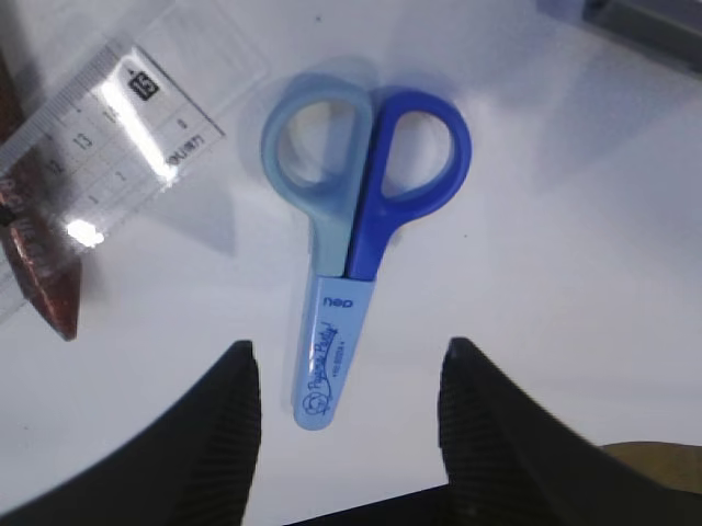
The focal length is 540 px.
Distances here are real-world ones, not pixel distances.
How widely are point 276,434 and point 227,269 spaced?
78 mm

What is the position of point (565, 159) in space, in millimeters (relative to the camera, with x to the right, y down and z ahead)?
(56, -22, 143)

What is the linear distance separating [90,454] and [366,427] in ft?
0.343

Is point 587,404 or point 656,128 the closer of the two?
point 656,128

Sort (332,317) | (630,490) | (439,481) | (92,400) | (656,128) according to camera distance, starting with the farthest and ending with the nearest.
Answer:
(439,481), (92,400), (332,317), (656,128), (630,490)

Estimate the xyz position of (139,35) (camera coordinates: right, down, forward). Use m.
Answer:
(-0.048, -0.047, 0.122)

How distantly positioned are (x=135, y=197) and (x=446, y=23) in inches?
3.27

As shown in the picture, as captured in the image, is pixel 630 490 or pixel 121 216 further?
pixel 121 216

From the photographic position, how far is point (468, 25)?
123 millimetres

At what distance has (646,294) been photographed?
0.171m

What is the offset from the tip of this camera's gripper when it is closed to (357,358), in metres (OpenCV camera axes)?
(0.003, 0.014, 0.061)

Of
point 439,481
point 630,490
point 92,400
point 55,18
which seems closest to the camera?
point 630,490

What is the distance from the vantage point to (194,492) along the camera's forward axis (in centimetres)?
7.3

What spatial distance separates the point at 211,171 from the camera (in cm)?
14.1

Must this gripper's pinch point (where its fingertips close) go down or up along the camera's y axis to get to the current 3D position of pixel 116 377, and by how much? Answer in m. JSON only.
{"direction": "down", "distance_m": 0.020}

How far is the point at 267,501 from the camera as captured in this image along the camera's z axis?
227 mm

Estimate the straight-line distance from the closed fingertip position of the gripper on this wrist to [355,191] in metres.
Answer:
0.042

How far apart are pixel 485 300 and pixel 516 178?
4.3cm

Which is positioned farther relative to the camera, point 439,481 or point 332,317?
point 439,481

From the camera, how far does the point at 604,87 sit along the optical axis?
5.23 inches

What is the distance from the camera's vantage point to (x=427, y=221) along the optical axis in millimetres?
153

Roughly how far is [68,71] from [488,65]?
98 millimetres

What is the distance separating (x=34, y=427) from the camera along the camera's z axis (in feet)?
0.640

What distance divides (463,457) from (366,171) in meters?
0.072

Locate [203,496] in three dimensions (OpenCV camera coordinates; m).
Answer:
(-0.021, 0.036, 0.077)

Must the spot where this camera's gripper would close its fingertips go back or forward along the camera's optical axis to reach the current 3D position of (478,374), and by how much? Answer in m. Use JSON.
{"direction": "back", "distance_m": 0.022}

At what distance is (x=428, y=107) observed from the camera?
0.131 meters
